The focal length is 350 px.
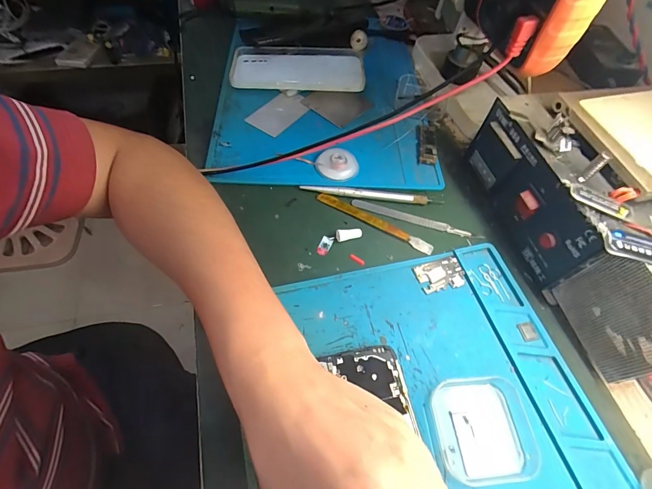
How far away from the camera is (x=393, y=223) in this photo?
33.8 centimetres

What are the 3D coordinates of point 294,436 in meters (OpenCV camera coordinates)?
(-0.015, 0.092, 0.167)

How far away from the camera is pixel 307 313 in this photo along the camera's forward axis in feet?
0.925

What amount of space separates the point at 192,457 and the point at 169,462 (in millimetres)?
24

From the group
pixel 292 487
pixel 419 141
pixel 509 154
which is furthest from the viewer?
pixel 419 141

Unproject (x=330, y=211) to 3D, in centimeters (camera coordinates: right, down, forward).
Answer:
(0.4, -3.2, 34.1)

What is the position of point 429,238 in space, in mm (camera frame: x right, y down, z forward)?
(99, -6, 332)

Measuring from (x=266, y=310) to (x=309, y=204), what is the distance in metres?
0.152

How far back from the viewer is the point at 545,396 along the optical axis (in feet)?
0.857

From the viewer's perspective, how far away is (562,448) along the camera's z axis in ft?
0.795

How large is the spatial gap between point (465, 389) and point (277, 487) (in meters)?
0.153

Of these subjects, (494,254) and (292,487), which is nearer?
(292,487)

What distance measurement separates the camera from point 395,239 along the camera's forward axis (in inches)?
12.99

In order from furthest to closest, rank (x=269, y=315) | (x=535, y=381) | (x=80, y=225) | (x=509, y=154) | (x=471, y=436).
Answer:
(x=80, y=225) > (x=509, y=154) > (x=535, y=381) > (x=471, y=436) > (x=269, y=315)

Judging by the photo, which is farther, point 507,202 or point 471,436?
point 507,202

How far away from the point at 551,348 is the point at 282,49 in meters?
0.437

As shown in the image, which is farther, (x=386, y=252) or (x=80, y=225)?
(x=80, y=225)

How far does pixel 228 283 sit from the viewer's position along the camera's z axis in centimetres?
22.1

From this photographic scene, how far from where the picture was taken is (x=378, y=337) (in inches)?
10.83

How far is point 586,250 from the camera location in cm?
25.4

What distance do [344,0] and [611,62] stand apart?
1.229 feet

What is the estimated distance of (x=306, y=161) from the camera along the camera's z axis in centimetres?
36.8

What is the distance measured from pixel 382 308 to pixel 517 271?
138 mm
